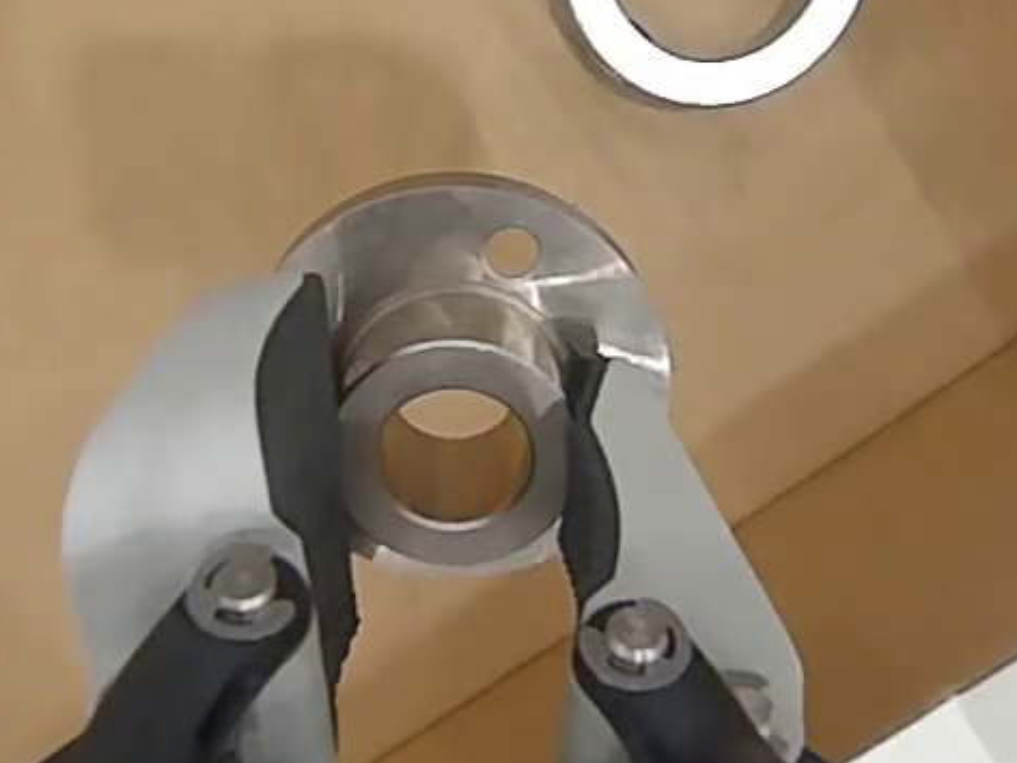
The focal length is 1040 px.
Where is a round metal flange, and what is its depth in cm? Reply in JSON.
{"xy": [462, 281], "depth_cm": 13.0}
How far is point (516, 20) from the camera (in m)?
0.179
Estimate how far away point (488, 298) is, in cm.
12.6
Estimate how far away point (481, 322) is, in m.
0.120
